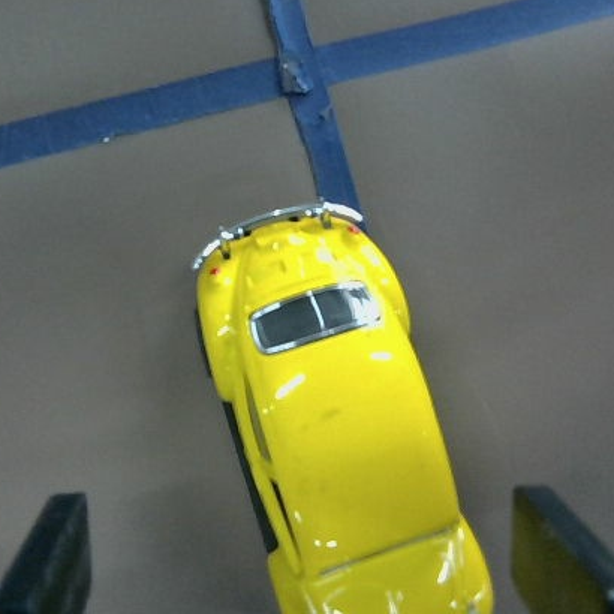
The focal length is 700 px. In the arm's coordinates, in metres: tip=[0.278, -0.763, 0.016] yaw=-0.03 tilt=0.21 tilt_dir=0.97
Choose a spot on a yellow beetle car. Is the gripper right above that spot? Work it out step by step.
Yellow beetle car: at (322, 405)
Going straight down, the gripper lands at: (295, 505)
Gap right in the picture ~ 0.001 m
Gap up in the picture ~ 0.026 m
Picture right, in the arm's axes = (cos(yaw), sin(yaw)) = (cos(-0.03), sin(-0.03)) = (1.000, -0.030)
Picture up, in the arm's axes = (-sin(yaw), cos(yaw)) = (0.030, 1.000)
Move = gap right * picture right + gap up * picture up = 0.001 * (1.000, -0.030) + 0.026 * (0.030, 1.000) = (0.002, 0.026) m
Goal = tip + move = (0.278, -0.763) + (0.002, 0.026) = (0.280, -0.737) m
Length of the move = sqrt(0.002**2 + 0.026**2) = 0.026 m
Lined up (within 0.02 m)? 0.026 >= 0.02, so no
